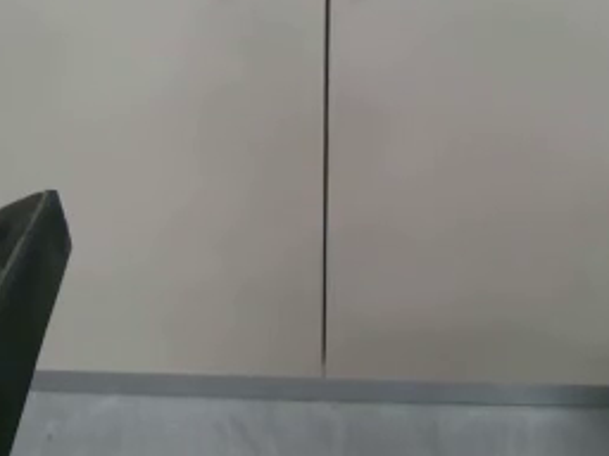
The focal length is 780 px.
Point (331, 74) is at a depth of 49.6 cm.
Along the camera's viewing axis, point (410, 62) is 48.9 cm out.
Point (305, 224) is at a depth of 59.0 cm.
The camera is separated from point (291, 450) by 76.7 cm.
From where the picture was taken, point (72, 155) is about 54.7 cm away.
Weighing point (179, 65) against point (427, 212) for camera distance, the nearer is point (179, 65).
